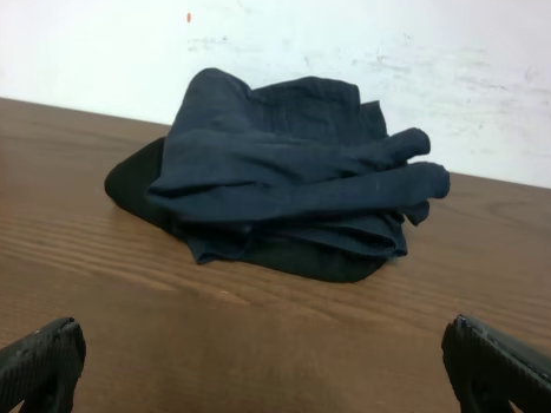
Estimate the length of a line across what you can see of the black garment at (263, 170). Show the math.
Real span ≈ 25.1 cm
Edge pixels: (163, 162), (449, 185)
Apparent span = √((449 - 163)² + (185 - 162)²) = 287 px
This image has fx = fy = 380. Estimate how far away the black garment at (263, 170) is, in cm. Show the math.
Distance = focal length · real span / apparent span = 380 · 25.1 / 287 = 33.2 cm
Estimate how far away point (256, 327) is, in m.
0.305
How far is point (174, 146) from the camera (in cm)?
35.1
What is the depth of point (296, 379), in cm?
27.1
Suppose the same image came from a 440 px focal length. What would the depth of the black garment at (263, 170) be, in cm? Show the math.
Distance = focal length · real span / apparent span = 440 · 25.1 / 287 = 38.5 cm
